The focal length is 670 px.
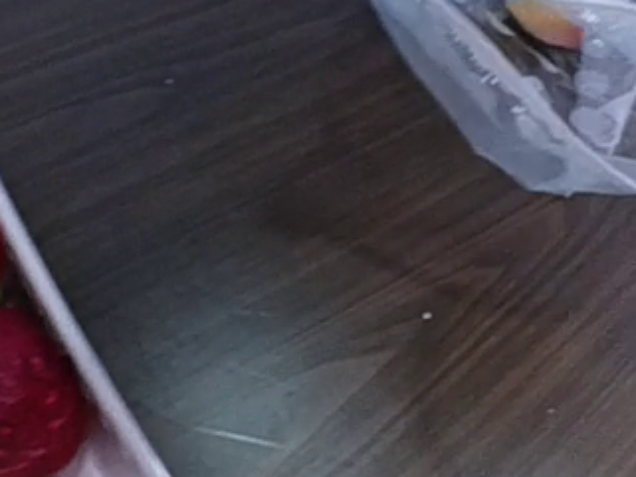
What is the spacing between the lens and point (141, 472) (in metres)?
0.204

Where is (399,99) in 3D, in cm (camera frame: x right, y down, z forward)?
(4.9, -8.3, 39.0)

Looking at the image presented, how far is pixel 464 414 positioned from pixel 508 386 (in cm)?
2.9

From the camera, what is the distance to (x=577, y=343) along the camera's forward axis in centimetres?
34.3

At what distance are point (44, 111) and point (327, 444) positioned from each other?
0.229m

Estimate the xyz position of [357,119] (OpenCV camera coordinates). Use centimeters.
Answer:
(2.3, -6.8, 37.7)

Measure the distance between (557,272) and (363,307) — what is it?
0.386 feet

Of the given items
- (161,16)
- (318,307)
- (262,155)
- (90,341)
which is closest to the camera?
(90,341)

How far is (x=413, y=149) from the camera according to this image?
376mm

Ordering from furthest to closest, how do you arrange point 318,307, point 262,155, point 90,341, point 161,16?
point 161,16, point 262,155, point 318,307, point 90,341

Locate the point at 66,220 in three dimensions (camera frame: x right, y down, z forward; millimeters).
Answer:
(-125, -8, 317)

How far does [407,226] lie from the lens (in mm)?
353

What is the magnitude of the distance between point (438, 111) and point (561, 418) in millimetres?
192

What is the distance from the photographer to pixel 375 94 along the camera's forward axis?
389mm

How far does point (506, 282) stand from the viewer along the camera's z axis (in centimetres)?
35.1

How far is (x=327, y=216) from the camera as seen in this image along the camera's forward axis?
0.347 metres

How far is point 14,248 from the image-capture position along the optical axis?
0.223m

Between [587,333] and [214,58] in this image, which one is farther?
[214,58]

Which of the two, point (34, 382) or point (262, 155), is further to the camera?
point (262, 155)

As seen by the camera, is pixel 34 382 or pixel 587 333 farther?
pixel 587 333

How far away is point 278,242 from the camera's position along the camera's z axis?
335 mm

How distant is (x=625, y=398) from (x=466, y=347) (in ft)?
0.327

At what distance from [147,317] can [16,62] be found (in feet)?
0.572
